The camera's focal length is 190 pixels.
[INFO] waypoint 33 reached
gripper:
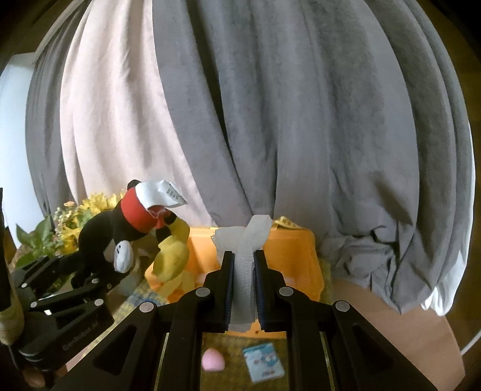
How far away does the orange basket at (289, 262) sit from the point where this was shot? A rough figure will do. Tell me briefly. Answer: The orange basket at (289, 262) sits 41 cm from the camera.
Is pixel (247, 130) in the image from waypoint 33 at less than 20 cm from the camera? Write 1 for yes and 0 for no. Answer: 0
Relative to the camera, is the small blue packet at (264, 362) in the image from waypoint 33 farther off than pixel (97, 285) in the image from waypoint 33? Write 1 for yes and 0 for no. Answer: 1
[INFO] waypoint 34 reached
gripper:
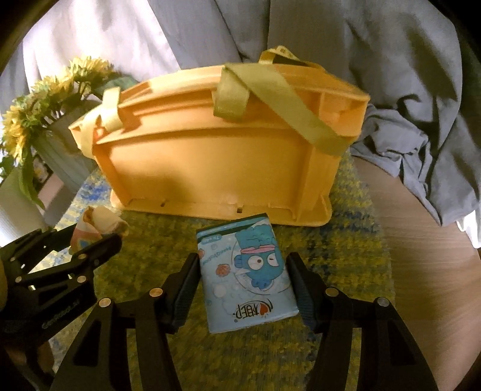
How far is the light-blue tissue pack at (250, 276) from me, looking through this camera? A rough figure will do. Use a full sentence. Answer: The light-blue tissue pack at (250, 276) is at a depth of 10 cm.
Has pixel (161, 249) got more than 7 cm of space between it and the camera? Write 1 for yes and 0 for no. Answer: 1
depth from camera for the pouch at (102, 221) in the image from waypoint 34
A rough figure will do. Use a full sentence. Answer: From where the picture was taken, the pouch at (102, 221) in the image from waypoint 34 is about 13 cm away.
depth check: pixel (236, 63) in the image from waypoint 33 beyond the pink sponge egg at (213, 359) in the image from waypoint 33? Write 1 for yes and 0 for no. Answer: 1
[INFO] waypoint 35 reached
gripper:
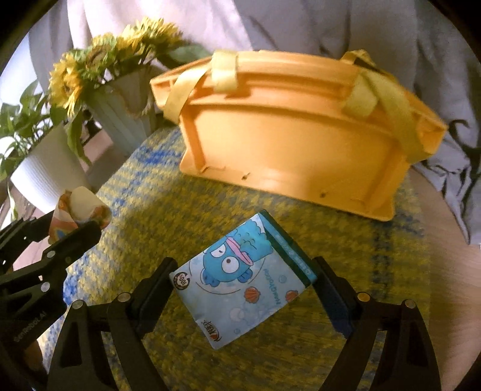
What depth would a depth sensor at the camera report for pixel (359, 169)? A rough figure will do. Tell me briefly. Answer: Pixel (359, 169) has a depth from the camera of 16 cm.
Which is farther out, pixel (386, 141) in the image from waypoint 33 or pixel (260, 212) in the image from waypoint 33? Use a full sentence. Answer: Of pixel (386, 141) in the image from waypoint 33 and pixel (260, 212) in the image from waypoint 33, the more remote from the camera is pixel (260, 212) in the image from waypoint 33.
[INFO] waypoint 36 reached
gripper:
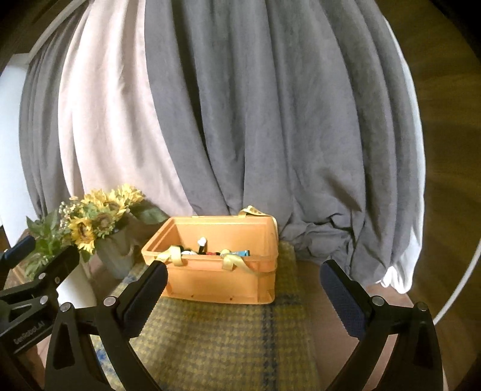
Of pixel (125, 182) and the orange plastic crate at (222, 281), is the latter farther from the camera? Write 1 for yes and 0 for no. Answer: 0
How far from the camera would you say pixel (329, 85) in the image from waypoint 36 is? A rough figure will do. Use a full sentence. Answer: The depth of pixel (329, 85) in the image from waypoint 36 is 30 cm.
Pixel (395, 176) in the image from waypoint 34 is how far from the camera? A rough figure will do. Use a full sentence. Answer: Pixel (395, 176) in the image from waypoint 34 sits 25 cm from the camera.
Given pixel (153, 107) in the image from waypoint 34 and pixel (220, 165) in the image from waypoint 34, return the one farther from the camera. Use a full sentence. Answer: Ranking pixel (153, 107) in the image from waypoint 34 and pixel (220, 165) in the image from waypoint 34 by depth, the farther comes out as pixel (220, 165) in the image from waypoint 34.
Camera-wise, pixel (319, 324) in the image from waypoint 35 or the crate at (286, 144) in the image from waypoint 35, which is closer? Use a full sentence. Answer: Of pixel (319, 324) in the image from waypoint 35 and the crate at (286, 144) in the image from waypoint 35, the camera is closer to pixel (319, 324) in the image from waypoint 35.
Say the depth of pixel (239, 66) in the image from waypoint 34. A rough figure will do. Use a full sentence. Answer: The range from the camera to pixel (239, 66) in the image from waypoint 34 is 8 cm.
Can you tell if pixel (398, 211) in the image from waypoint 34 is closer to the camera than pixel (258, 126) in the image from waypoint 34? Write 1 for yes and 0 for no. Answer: 0
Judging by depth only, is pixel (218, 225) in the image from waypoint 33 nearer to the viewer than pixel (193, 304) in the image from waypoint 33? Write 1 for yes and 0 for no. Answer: 0
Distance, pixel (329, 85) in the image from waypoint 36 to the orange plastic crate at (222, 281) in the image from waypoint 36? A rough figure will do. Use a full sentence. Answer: The distance from pixel (329, 85) in the image from waypoint 36 to the orange plastic crate at (222, 281) in the image from waypoint 36 is 48 cm.
